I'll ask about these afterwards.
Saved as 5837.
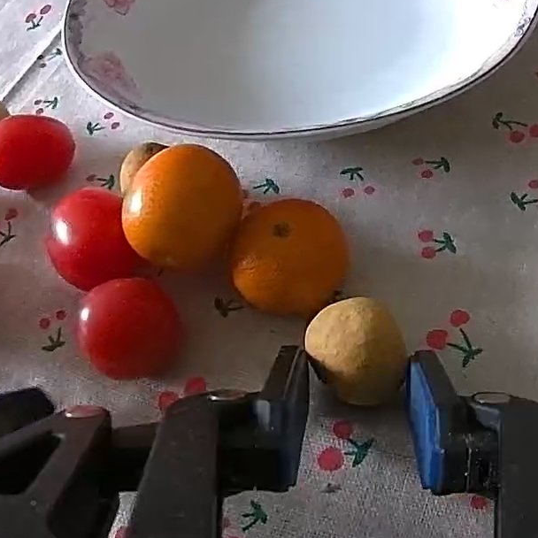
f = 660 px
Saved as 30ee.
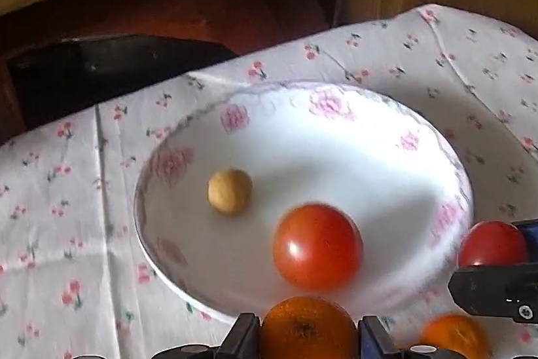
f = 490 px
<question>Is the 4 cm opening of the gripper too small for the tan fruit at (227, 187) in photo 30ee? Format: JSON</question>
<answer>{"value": false}</answer>
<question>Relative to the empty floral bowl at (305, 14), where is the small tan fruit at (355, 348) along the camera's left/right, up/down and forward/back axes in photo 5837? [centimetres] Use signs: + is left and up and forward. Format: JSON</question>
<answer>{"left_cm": -2.0, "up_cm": -11.0, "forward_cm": -12.2}</answer>
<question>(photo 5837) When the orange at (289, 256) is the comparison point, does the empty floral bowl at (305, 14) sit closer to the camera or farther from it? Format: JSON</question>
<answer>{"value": "farther"}</answer>
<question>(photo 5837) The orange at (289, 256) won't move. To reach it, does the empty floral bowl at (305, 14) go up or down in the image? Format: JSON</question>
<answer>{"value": "down"}</answer>
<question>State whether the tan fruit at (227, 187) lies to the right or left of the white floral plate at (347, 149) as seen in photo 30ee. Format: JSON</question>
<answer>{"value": "left"}</answer>
